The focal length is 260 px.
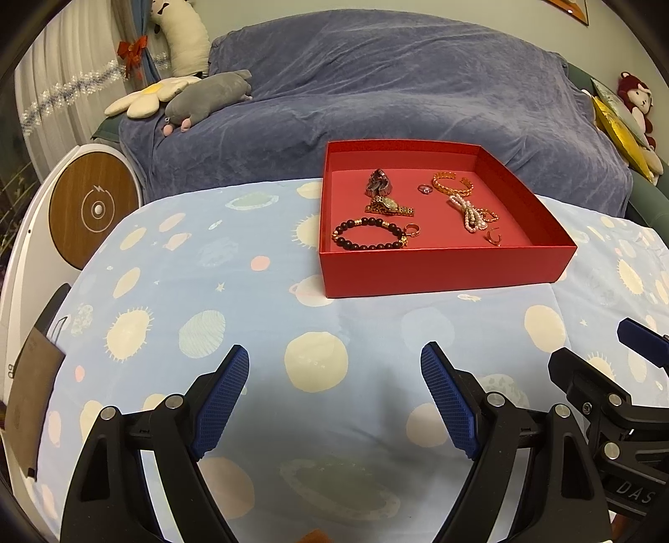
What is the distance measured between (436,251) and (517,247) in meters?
0.07

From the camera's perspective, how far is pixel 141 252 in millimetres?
280

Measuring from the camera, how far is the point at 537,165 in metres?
0.60

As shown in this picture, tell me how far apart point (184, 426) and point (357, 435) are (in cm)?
11.0

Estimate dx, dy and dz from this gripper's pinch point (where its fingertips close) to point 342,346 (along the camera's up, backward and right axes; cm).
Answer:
(-1.2, -5.0, 0.5)

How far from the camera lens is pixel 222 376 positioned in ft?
0.28

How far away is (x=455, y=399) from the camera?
76 millimetres

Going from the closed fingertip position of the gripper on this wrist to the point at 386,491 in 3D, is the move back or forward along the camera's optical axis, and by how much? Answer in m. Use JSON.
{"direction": "back", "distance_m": 0.019}

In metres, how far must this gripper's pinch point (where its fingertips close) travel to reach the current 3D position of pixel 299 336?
0.06

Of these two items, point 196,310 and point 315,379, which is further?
point 196,310

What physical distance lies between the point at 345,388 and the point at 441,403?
8.3 centimetres

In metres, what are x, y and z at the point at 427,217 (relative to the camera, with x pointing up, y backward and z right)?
(0.071, -0.274, 0.104)

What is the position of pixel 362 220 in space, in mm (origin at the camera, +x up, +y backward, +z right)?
(63, -266, 27)

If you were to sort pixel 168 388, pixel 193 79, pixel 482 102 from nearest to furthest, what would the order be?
pixel 168 388 < pixel 482 102 < pixel 193 79

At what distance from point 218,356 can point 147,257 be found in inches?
7.80

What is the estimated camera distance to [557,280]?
0.638 feet

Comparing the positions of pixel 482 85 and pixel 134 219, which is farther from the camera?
pixel 482 85

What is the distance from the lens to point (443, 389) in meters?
0.09

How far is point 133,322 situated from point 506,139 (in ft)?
3.19

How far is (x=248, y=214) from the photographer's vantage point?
0.30 m

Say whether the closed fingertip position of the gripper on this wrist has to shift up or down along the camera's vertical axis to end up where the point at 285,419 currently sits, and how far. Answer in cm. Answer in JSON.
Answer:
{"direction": "down", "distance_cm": 5.4}

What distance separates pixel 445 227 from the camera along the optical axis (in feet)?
0.85

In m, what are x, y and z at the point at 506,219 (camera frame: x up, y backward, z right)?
(0.076, -0.265, 0.212)

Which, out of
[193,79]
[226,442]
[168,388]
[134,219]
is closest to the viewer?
[226,442]

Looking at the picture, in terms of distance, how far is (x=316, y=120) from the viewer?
0.68m

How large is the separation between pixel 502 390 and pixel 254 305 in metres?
0.20

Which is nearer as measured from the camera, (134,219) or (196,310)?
(196,310)
